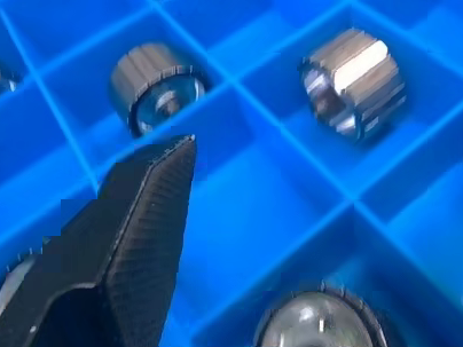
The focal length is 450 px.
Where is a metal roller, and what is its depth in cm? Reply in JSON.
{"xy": [318, 344], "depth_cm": 10.6}
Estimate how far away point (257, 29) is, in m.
0.204
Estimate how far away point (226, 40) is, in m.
0.204
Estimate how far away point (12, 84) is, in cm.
18.4
